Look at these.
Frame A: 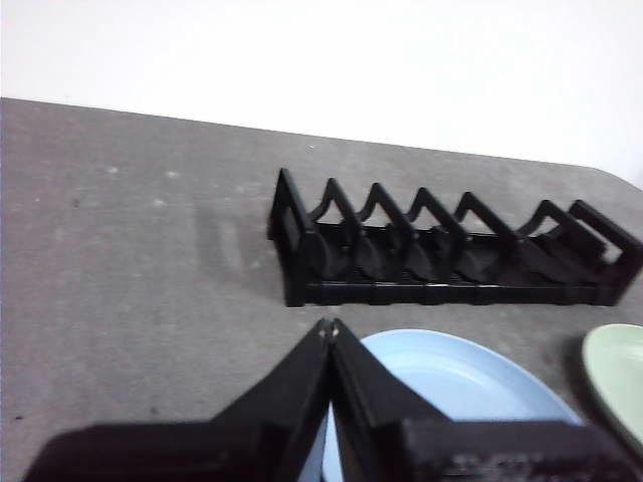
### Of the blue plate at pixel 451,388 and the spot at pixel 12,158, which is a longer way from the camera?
spot at pixel 12,158

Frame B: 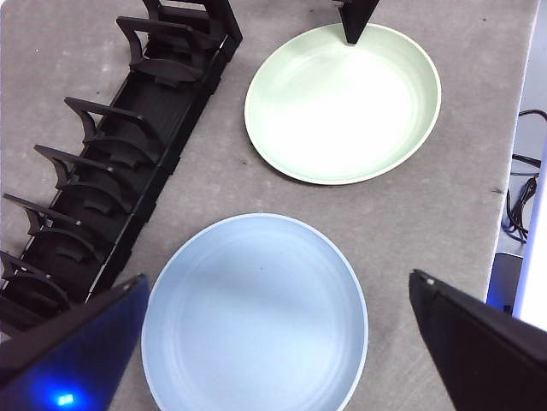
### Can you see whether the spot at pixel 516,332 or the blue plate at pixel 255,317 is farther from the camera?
blue plate at pixel 255,317

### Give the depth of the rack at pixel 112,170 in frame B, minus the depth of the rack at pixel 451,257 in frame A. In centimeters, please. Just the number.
-7.0

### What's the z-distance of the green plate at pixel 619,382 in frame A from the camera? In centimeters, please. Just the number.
41.4

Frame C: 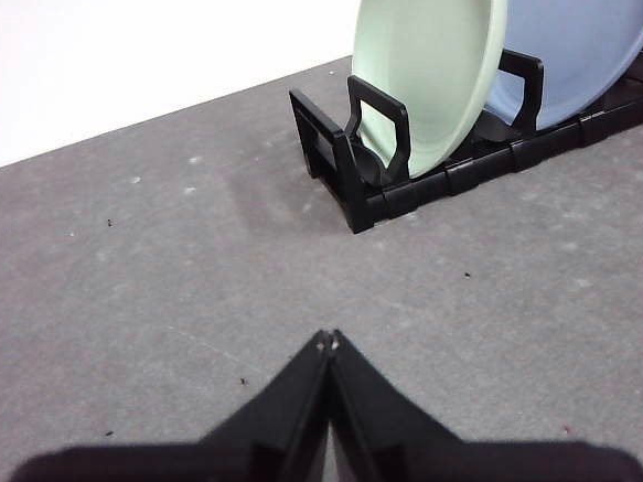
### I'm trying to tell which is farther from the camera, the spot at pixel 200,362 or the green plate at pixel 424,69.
green plate at pixel 424,69

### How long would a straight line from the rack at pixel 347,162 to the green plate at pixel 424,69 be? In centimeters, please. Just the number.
10.9

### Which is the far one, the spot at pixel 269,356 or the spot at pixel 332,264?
spot at pixel 332,264

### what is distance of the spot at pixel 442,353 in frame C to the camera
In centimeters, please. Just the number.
25.8

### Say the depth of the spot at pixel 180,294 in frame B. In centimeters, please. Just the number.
38.1

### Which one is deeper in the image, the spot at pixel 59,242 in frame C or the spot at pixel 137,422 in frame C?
spot at pixel 59,242 in frame C

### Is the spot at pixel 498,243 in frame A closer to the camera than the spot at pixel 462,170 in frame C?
no

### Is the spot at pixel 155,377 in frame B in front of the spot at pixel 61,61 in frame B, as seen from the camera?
yes

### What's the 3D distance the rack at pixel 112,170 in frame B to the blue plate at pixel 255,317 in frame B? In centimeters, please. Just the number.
19.3

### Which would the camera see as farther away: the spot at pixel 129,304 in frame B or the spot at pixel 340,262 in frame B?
spot at pixel 340,262 in frame B

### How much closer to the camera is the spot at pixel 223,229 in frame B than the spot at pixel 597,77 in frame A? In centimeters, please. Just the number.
51.7

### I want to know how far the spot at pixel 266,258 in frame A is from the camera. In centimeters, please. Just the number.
44.7

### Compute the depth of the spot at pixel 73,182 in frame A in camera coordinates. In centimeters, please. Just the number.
47.7

